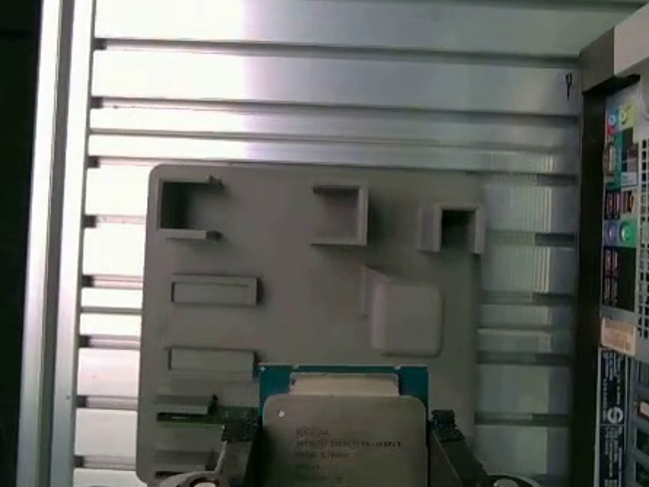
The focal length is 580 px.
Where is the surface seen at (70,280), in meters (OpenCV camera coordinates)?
(-0.169, 0.025, 0.381)

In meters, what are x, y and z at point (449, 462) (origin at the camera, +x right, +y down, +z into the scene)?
(0.028, 0.048, 0.130)

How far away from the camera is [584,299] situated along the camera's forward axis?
0.373 meters

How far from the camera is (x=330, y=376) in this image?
0.161 metres

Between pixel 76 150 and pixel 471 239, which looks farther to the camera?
pixel 76 150

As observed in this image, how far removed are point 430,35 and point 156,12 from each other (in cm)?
18.6

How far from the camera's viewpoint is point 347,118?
0.384 meters

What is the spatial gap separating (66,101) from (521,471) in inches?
15.45

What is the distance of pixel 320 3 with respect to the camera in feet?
1.254

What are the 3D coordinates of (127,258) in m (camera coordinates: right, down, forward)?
(-0.131, 0.010, 0.383)

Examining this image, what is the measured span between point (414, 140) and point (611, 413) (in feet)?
0.701

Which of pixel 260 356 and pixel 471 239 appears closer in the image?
pixel 471 239

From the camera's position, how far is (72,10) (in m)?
0.379

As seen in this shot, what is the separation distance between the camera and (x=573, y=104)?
1.268 ft

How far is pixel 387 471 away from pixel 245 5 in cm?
32.5

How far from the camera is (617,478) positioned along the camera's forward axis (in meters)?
0.376

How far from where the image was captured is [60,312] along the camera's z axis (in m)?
0.381

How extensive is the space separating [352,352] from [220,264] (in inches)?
4.02

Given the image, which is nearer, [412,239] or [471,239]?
[471,239]

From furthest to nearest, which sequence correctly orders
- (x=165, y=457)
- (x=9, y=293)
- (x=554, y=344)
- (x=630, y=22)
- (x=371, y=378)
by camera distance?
1. (x=9, y=293)
2. (x=554, y=344)
3. (x=165, y=457)
4. (x=630, y=22)
5. (x=371, y=378)

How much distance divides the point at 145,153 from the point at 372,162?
0.499 feet

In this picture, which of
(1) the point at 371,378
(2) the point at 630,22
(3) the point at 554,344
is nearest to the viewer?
(1) the point at 371,378

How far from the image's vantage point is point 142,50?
381mm
